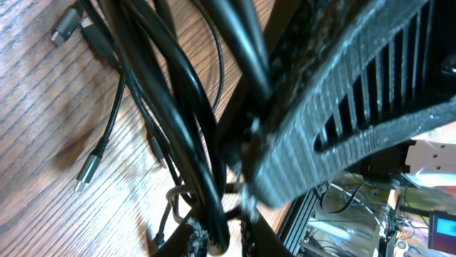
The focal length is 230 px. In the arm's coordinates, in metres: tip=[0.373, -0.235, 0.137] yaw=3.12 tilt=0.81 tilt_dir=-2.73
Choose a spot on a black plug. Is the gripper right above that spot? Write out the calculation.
Black plug: at (65, 27)
Going straight down, the gripper lands at: (111, 148)
Offset right in the picture: about -0.027 m
Offset up in the picture: about 0.094 m
Picture right, in the arm's axes = (cos(yaw), sin(yaw)) = (cos(3.12), sin(3.12)) = (-1.000, 0.022)
Picture up, in the arm's axes = (-sin(yaw), cos(yaw)) = (-0.022, -1.000)
Move = offset right * picture right + offset up * picture up = -0.027 * (-1.000, 0.022) + 0.094 * (-0.022, -1.000) = (0.025, -0.095) m
New position = tip + move = (0.373, -0.235) + (0.025, -0.095) = (0.398, -0.330) m
Length of the move = sqrt(0.025^2 + (-0.095)^2) = 0.098 m
Lined up (within 0.02 m)? 0.098 >= 0.02, so no
